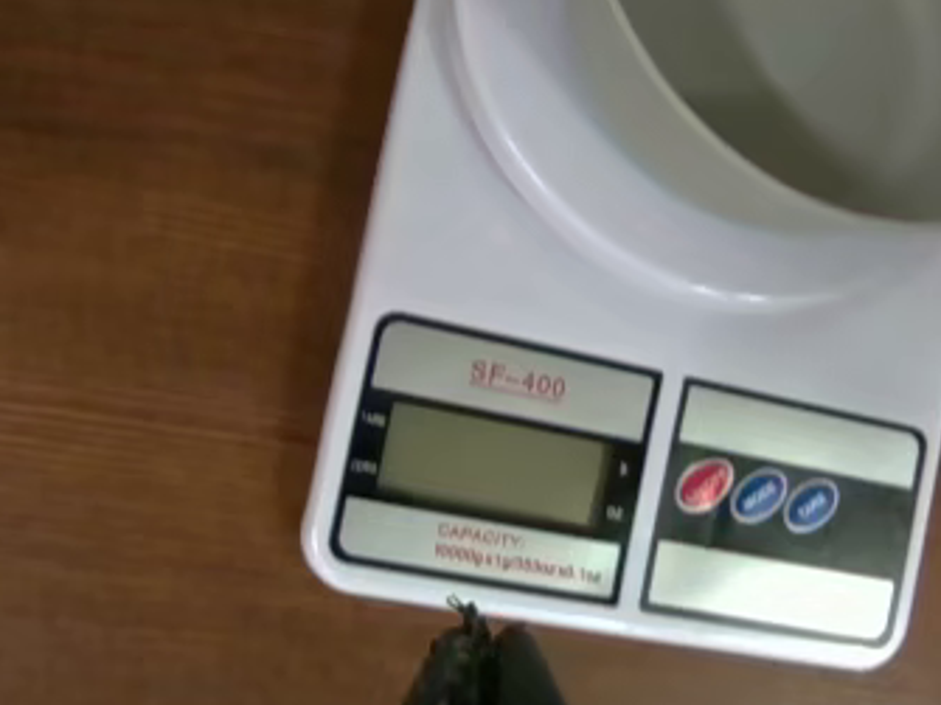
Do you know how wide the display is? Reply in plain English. The true width of the display is 2.1 cm.
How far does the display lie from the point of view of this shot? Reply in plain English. The image puts the display at a depth of 20.7 cm.
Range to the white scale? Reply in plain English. The white scale lies at roughly 21.5 cm from the camera.
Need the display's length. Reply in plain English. The estimate for the length of the display is 5.0 cm.
